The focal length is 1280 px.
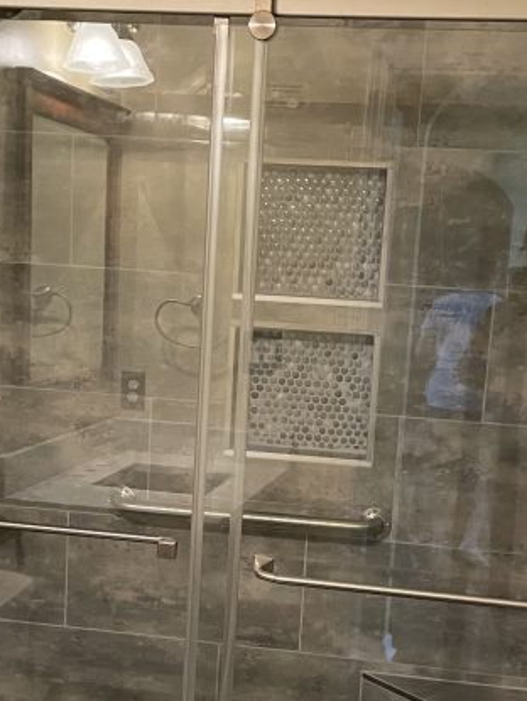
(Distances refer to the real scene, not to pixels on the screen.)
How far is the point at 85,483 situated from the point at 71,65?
821mm

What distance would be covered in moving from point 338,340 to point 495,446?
1.29 ft

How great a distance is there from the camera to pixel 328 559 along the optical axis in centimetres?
272

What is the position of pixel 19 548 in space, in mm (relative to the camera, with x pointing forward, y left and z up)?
(2684, 518, -418)

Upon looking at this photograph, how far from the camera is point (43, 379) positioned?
105 inches

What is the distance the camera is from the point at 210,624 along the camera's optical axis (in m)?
2.50

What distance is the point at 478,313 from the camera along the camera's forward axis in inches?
104

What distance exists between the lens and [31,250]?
2649 millimetres

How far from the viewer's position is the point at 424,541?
8.81 ft

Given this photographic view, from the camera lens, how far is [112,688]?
2680mm

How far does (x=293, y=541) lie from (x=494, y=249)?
0.73 m

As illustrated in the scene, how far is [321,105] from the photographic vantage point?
2.57 metres

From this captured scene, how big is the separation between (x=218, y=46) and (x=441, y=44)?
1.40 ft

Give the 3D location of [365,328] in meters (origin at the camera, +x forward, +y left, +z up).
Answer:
(2.69, -0.21, 0.04)

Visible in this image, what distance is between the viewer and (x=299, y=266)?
8.70ft

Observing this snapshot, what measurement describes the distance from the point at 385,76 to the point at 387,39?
0.08 meters

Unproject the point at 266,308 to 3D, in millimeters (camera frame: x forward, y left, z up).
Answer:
(2591, -5, 80)

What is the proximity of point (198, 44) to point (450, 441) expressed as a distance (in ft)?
3.06
